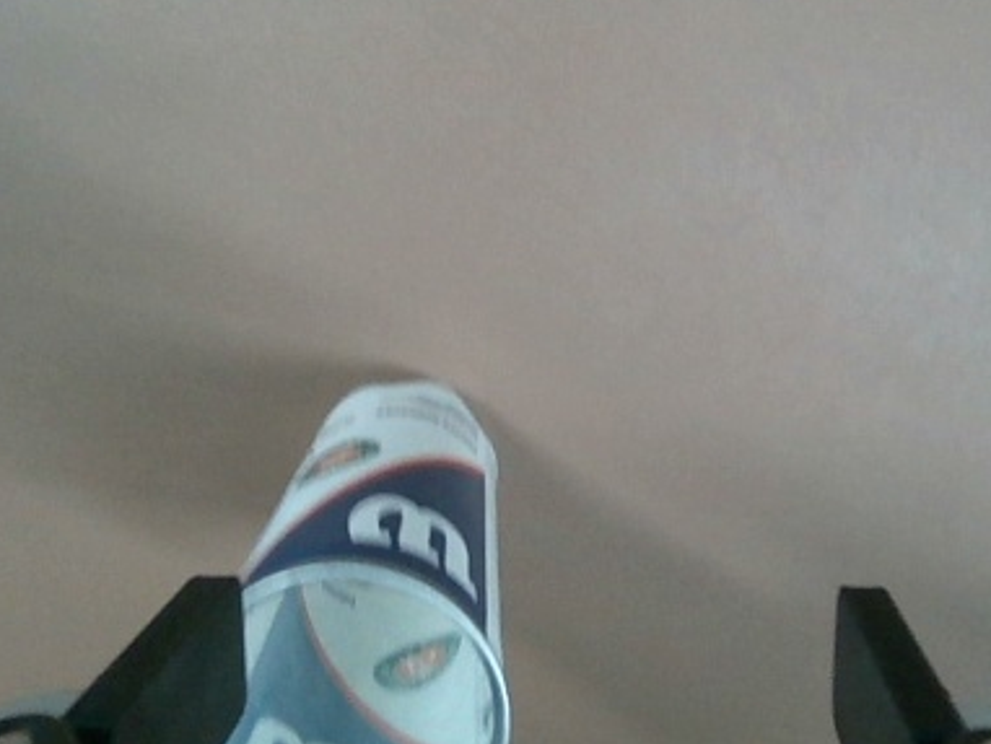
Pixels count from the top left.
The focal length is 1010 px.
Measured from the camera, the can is twenty-four centimetres away.
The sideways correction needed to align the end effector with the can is five centimetres to the left.
